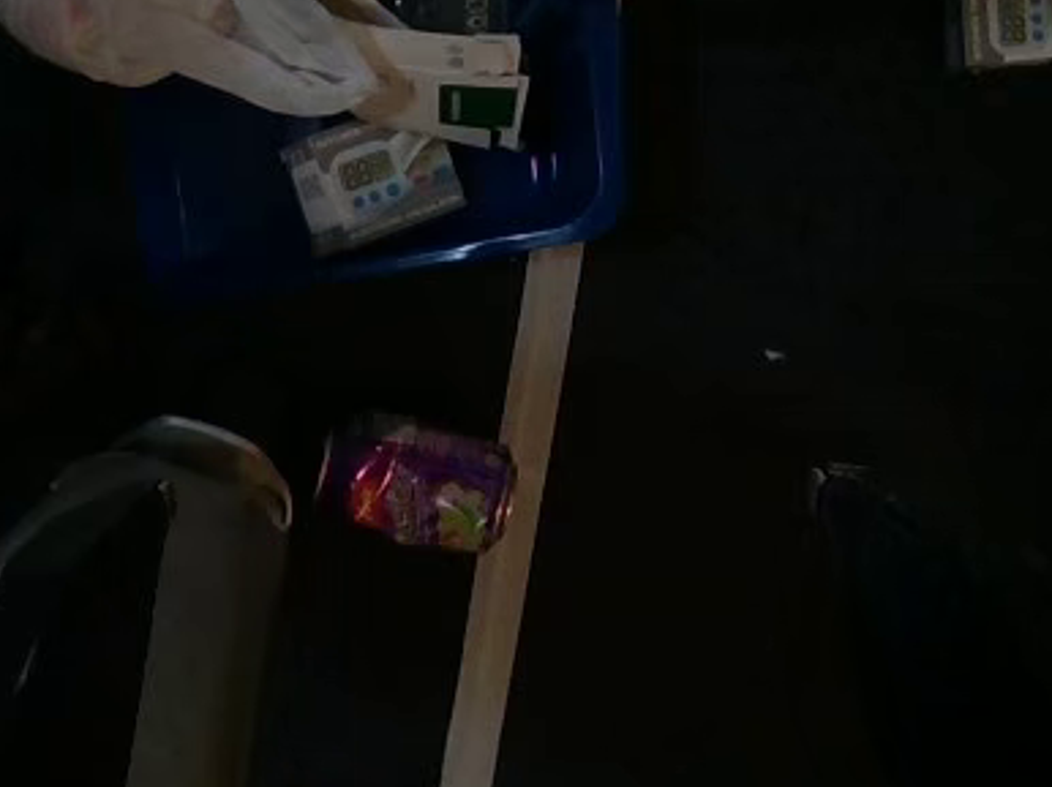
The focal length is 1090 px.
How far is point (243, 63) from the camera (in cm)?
52.3
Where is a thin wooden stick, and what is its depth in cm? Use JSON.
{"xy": [491, 600], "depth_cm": 63.8}
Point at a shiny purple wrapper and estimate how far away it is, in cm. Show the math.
Position in the image: (421, 483)
Edges: (324, 462), (509, 508)
Size in pixels = √((509 − 324)² + (508 − 462)²) = 191 px
Physical size ≈ 10.3 cm
Distance = focal length × physical size / size in pixels = 1090 × 10.3 / 191 = 58.8 cm
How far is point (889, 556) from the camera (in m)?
0.090
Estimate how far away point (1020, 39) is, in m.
0.606
